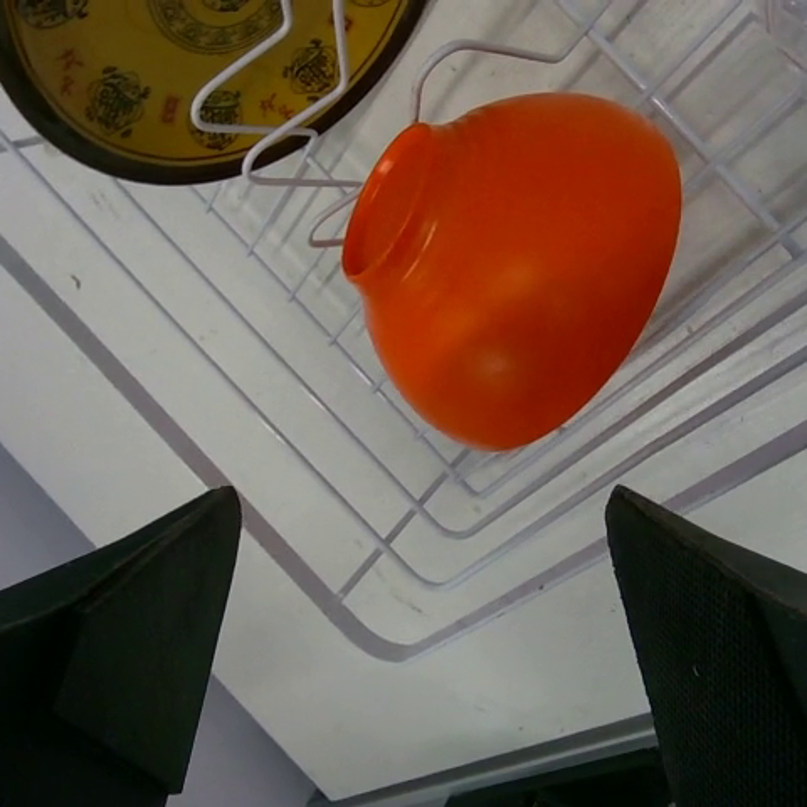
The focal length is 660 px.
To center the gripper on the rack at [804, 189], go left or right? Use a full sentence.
To line up with the rack at [804, 189], the gripper must shift right.

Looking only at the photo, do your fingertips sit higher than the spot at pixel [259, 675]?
Yes.

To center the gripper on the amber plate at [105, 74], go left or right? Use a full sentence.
To line up with the amber plate at [105, 74], the gripper must shift left.

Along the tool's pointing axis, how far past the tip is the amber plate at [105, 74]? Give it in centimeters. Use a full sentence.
Moving straight along its axis, the tool tip reaches the level of the amber plate at [105, 74] after 13.5cm.

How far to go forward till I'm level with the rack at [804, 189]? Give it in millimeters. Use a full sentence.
The gripper's remaining advance to be level with the rack at [804, 189] is 115mm.

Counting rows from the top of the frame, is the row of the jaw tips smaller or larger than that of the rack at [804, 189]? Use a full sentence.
The row number is larger for the jaw tips.

